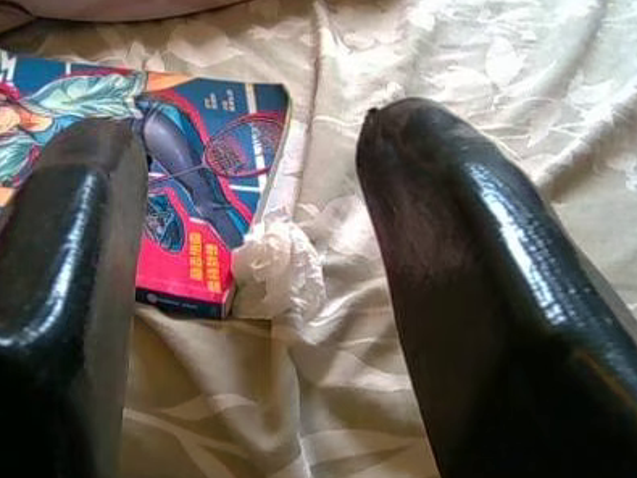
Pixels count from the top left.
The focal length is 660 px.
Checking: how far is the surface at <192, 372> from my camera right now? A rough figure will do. I'd estimate 0.25 m.
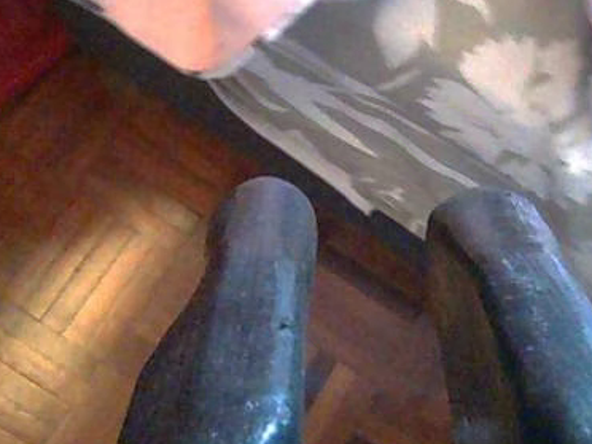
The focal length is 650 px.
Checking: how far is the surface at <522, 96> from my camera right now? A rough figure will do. I'd estimate 0.26 m.
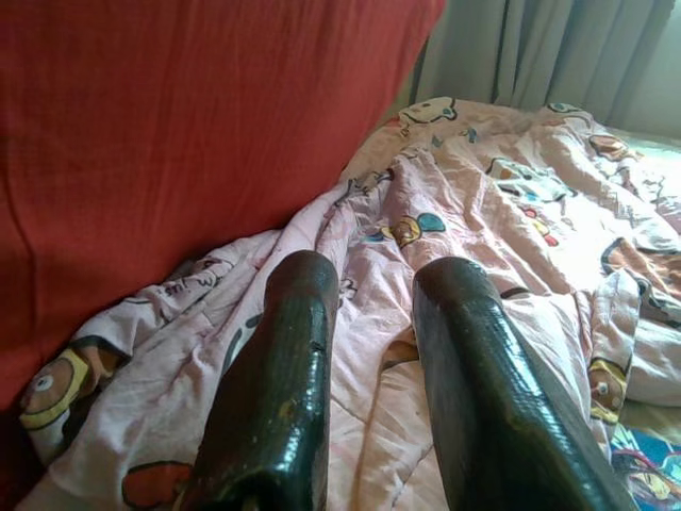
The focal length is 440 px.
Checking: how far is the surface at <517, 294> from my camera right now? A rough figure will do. I'd estimate 0.51 m.
